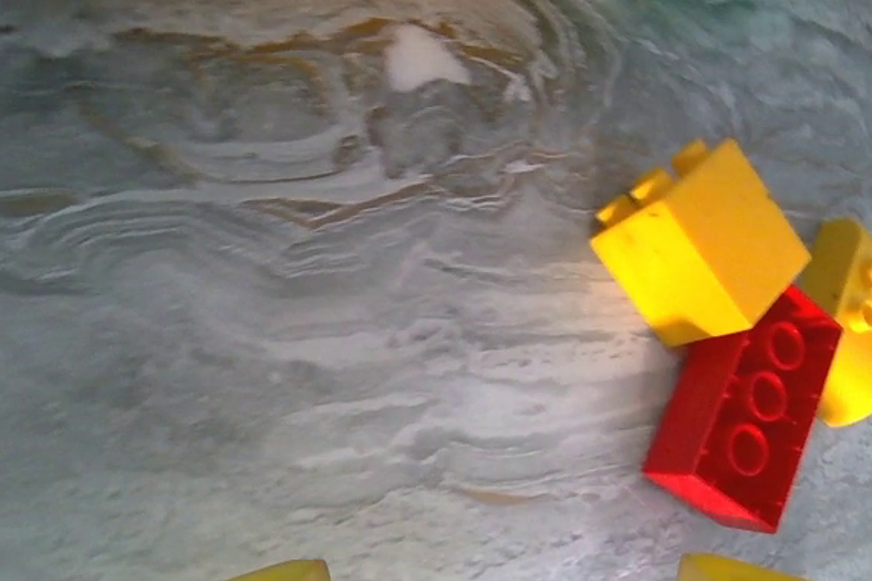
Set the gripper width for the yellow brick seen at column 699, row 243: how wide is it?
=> 4.3 cm
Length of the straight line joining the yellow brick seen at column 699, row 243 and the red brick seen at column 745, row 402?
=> 4.4 cm
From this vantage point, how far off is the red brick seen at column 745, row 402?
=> 15.5 cm
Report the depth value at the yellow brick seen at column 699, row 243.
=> 14.2 cm
